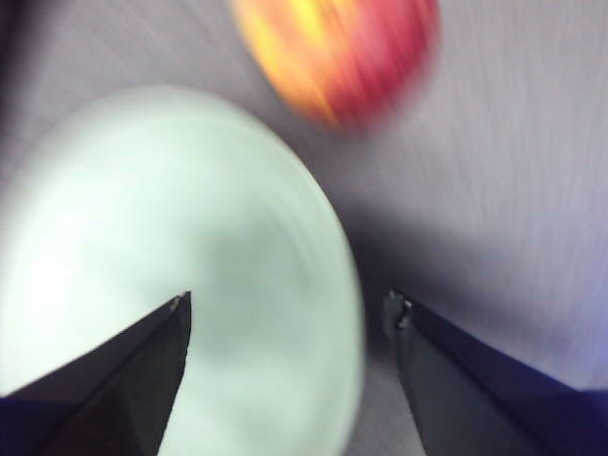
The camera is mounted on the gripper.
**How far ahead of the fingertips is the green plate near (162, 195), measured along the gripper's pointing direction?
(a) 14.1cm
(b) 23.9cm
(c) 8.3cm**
a

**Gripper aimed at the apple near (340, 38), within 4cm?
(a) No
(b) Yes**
a

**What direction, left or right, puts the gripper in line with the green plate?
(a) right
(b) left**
b

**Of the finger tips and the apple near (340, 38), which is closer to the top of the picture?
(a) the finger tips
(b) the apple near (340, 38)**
b

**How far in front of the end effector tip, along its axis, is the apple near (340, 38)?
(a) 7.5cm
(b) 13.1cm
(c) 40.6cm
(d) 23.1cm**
a

